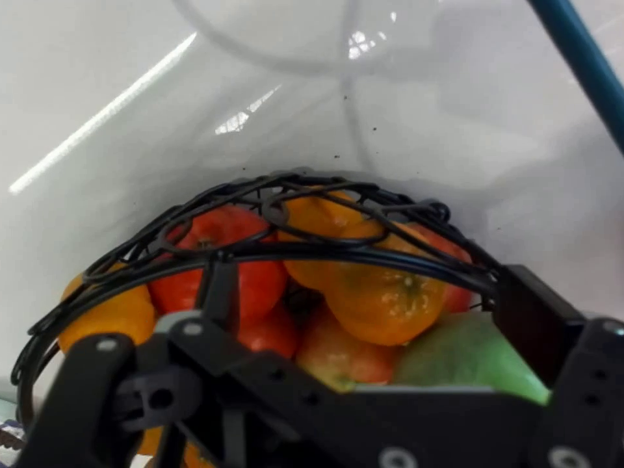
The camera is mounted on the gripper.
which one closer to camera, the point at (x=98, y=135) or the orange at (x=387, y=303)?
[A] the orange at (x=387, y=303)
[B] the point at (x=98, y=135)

A

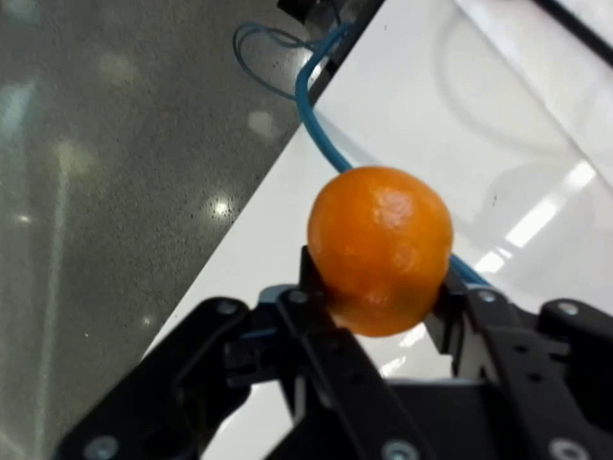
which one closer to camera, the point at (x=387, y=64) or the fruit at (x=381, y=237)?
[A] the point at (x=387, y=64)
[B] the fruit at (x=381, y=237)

B

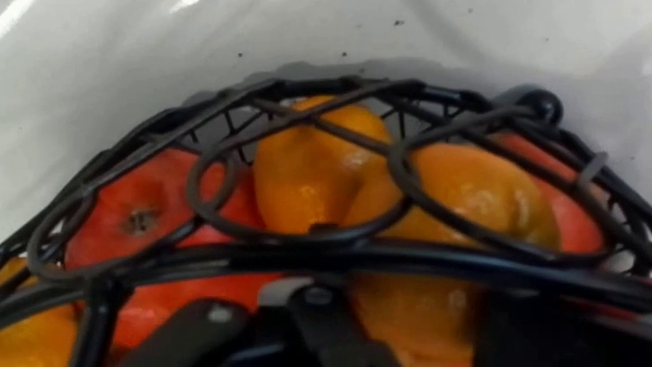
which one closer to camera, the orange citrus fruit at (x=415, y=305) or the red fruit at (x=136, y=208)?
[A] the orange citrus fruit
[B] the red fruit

A

